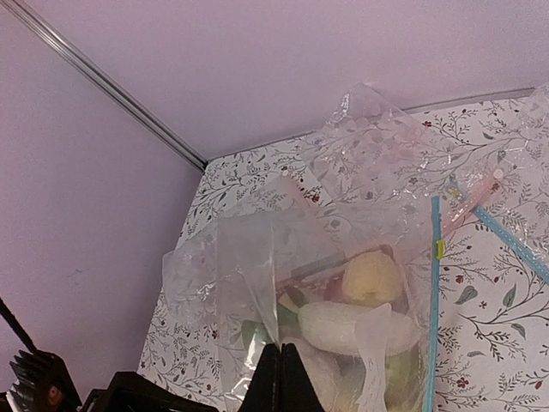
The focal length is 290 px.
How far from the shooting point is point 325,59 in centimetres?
49.5

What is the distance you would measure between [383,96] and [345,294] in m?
0.408

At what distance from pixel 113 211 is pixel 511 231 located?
807 millimetres

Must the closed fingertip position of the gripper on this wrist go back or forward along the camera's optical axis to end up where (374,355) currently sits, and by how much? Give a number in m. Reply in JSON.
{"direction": "forward", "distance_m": 0.145}

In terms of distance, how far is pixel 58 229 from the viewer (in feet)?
1.744

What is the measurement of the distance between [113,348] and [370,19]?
2.912 ft

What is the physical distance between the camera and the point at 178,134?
79.5 centimetres

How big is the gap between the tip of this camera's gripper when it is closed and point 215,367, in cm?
46.6

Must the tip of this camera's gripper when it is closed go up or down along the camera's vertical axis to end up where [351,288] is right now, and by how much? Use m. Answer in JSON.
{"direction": "down", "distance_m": 0.038}

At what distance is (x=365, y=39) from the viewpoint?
0.434 m

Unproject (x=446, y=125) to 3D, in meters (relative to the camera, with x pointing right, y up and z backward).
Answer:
(0.308, 0.142, -0.455)

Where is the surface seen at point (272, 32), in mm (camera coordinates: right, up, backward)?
(-6, 311, -466)

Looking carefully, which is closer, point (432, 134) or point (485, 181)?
point (485, 181)

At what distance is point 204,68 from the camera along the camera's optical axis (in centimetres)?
57.0

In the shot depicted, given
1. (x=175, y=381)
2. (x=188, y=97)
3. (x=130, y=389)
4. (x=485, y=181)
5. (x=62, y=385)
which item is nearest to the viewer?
(x=62, y=385)

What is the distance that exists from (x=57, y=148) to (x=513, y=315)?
2.921 feet

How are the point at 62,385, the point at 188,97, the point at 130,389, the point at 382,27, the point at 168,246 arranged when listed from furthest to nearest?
the point at 168,246, the point at 188,97, the point at 382,27, the point at 130,389, the point at 62,385

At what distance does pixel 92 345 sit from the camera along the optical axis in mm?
550

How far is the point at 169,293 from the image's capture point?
55.1 cm

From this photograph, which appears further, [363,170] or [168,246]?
[168,246]

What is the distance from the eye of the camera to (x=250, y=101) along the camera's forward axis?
0.631 metres

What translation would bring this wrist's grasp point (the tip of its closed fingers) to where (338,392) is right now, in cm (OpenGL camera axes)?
(6.5, -14.6, -16.7)

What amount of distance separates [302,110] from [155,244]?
515mm

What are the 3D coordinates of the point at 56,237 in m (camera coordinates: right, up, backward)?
(-0.491, -0.073, -0.525)

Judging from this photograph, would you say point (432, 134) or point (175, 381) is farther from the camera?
point (175, 381)

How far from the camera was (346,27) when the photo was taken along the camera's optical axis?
0.425 metres

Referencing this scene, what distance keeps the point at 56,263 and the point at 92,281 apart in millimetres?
102
